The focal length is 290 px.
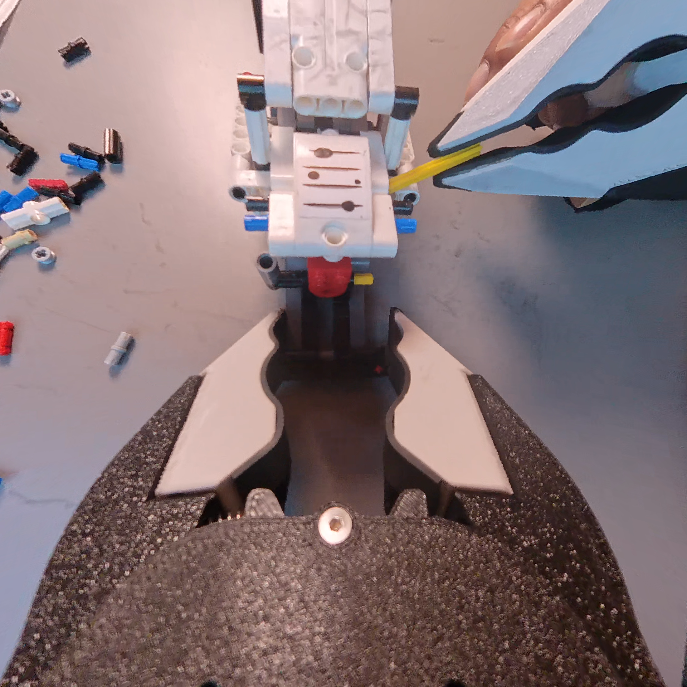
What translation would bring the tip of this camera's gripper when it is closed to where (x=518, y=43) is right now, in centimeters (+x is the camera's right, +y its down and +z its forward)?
(6.4, -9.6, -4.7)

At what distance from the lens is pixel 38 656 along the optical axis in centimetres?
4.1

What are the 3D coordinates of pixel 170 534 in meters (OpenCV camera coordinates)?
(-0.033, 0.036, 0.054)

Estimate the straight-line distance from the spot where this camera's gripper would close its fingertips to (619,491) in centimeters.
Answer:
18.2

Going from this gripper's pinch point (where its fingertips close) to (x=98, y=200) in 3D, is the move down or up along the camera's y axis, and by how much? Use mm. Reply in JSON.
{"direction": "up", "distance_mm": 61}

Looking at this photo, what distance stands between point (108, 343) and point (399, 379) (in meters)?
0.137

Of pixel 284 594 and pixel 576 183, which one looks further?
pixel 576 183

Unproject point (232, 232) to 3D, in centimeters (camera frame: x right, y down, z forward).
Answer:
(-6.2, -6.1, 16.0)

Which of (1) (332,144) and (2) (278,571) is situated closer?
(2) (278,571)

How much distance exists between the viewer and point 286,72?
0.087 m

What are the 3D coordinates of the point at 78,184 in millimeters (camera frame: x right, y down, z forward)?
(-135, -81, 147)

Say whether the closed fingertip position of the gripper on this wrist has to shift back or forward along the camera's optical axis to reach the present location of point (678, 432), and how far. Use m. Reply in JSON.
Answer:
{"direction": "forward", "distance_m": 0.023}

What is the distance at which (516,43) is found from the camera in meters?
0.106

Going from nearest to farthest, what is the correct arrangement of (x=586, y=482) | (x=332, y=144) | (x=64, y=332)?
(x=332, y=144)
(x=64, y=332)
(x=586, y=482)

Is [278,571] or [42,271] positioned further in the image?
[42,271]

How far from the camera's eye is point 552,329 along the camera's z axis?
17.8cm

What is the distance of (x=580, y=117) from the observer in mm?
140

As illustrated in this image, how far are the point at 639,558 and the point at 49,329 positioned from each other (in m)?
0.321

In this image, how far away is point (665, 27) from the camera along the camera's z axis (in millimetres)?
87

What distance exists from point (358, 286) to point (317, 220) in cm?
7.2

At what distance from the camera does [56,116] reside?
158mm

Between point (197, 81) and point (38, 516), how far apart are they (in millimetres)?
241

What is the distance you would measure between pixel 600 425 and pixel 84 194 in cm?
31.3

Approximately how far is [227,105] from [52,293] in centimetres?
14.5

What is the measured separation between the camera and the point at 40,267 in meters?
0.140

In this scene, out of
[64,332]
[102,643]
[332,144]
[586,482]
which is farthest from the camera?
[586,482]

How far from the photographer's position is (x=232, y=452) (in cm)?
6.9
